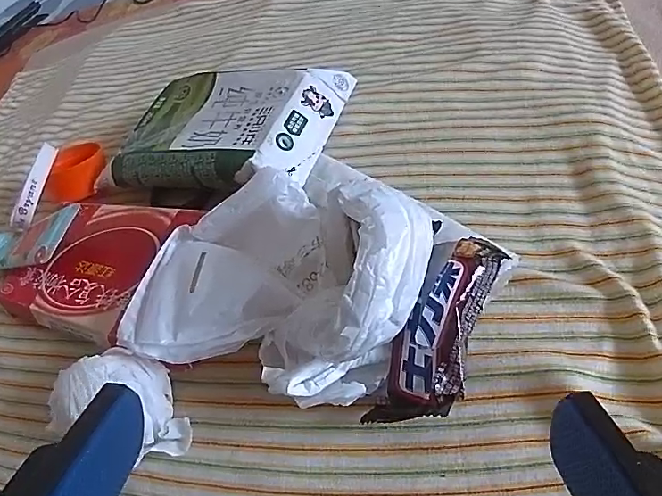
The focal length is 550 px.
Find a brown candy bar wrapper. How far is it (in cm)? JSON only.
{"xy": [424, 382], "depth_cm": 18.6}
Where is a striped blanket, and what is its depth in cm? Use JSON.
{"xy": [513, 100], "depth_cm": 31.2}
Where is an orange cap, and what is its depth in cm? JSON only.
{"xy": [77, 169], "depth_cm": 30.8}
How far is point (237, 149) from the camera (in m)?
0.265
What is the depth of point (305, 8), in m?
0.442
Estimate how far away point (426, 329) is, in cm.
19.2
